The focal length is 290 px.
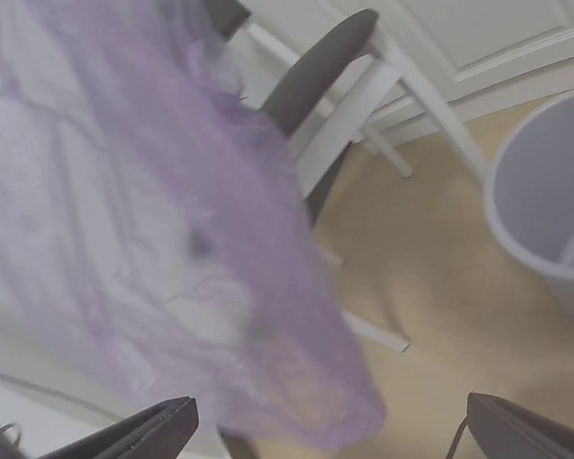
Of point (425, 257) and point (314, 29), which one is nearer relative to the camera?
point (425, 257)

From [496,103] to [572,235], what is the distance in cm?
43.9

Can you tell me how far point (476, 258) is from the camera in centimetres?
48.6

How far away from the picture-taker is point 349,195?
1.04m

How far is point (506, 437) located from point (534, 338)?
420mm

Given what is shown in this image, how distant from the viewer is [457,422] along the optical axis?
0.35 meters

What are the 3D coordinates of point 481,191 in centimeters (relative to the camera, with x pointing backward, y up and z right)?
(-55.0, 8.9, 41.6)

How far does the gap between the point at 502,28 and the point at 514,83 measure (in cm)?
14.5

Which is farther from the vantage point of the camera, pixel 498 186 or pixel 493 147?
pixel 493 147

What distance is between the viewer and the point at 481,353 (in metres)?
0.39

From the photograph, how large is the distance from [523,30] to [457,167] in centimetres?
35.1

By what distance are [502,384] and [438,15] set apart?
0.70m

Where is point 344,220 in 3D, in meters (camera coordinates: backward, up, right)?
(-0.983, 0.031, 0.193)

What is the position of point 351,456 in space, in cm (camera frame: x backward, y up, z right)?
(-47.7, -45.3, 11.8)

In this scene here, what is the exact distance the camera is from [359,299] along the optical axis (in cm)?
71.8

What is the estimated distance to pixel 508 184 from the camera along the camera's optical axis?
277mm

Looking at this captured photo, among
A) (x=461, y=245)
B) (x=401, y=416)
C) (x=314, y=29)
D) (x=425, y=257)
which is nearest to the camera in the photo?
(x=401, y=416)

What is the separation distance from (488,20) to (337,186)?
794mm

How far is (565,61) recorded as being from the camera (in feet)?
1.31

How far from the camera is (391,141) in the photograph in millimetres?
929

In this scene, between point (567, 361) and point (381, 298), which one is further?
point (381, 298)

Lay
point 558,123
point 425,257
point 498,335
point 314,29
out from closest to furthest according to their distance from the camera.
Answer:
1. point 558,123
2. point 498,335
3. point 425,257
4. point 314,29

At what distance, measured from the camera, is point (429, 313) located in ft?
1.70
